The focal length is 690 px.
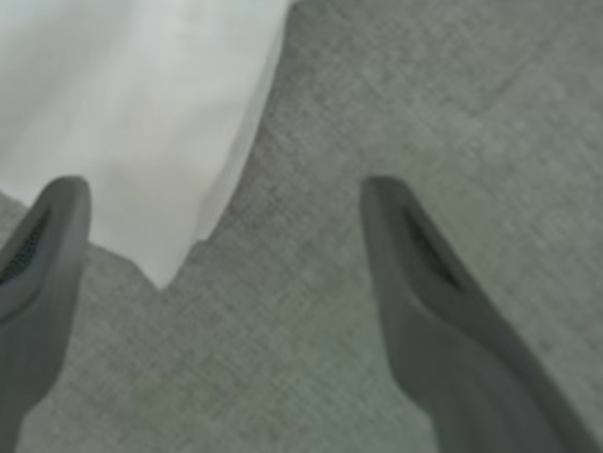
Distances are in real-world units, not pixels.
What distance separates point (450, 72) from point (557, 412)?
0.213 feet

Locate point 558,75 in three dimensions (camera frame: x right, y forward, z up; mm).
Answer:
(45, 124, 27)

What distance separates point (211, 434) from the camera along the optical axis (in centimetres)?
14.0

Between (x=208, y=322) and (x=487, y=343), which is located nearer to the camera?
(x=487, y=343)

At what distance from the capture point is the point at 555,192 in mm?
133

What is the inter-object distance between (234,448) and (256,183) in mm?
57

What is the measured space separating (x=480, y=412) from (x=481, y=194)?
62mm

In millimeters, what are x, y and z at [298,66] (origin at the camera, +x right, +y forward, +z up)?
(-1, 115, 27)

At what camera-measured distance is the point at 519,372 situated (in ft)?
0.25

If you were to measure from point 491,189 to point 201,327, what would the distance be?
0.06m

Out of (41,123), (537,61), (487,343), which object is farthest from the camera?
(537,61)

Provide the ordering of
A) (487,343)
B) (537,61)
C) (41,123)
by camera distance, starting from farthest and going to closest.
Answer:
(537,61), (41,123), (487,343)

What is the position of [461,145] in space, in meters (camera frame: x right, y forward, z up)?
(0.028, 0.126, 0.015)

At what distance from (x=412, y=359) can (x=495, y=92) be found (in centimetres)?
5.7

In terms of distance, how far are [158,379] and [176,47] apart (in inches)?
2.63

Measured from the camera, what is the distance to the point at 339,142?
121 mm

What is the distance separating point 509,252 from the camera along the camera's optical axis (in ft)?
0.45

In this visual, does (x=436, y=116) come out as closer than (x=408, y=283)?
No

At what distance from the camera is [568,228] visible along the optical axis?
0.14 meters

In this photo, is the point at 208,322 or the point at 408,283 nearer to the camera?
the point at 408,283

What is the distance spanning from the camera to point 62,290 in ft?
0.29

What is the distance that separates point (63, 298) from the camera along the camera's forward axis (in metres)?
0.09

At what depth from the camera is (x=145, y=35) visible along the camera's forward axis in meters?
0.10
